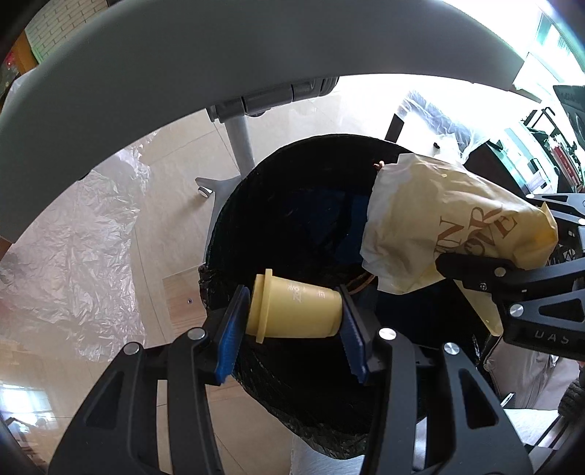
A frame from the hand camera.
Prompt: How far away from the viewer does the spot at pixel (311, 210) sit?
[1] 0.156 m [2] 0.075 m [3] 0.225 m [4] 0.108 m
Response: 3

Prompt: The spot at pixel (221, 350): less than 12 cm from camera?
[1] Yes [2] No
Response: 1

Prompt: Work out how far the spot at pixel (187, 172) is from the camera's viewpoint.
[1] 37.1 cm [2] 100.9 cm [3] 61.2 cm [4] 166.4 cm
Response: 2

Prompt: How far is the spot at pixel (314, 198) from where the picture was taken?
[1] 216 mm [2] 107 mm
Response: 1

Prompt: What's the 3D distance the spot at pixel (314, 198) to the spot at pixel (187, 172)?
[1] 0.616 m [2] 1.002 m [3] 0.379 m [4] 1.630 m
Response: 2

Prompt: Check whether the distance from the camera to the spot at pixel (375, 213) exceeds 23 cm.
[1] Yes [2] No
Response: 2

